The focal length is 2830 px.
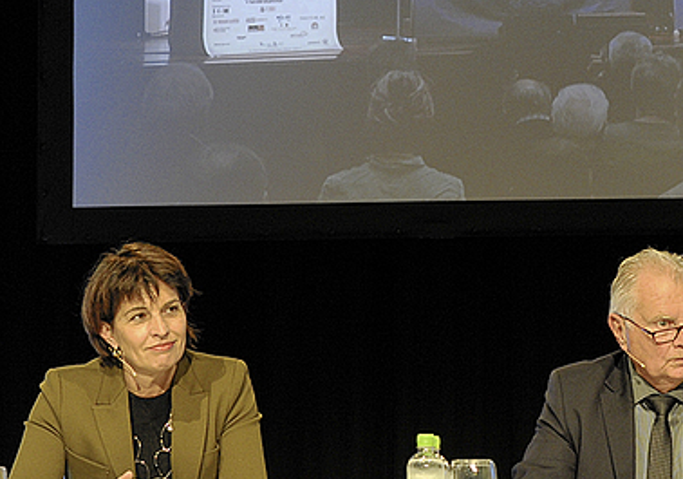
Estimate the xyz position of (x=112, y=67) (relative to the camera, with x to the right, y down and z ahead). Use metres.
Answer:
(-0.69, -0.52, 8.59)

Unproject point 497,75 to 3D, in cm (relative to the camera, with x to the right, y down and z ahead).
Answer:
(46, -48, 833)

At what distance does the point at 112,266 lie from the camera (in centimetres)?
550

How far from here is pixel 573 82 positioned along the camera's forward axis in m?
8.27

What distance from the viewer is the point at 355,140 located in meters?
8.39

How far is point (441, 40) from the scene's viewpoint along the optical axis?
8.37 m

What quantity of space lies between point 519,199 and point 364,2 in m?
0.76

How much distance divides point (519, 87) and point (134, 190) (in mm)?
1197

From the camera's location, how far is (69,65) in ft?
28.2

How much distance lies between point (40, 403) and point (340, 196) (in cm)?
303

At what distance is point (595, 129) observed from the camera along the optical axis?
8250 mm

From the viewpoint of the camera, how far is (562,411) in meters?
5.31

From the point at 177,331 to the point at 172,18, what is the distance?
323 cm

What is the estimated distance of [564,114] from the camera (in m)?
8.28

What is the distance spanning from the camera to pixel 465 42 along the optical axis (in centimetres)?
836

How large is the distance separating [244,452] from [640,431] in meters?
0.77

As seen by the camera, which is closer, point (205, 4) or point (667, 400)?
point (667, 400)

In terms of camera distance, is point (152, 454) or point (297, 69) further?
point (297, 69)

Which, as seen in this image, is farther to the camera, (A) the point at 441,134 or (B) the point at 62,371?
(A) the point at 441,134

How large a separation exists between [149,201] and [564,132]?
126 cm

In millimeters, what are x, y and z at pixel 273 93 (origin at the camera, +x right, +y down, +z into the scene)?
(-202, -437, 8457)
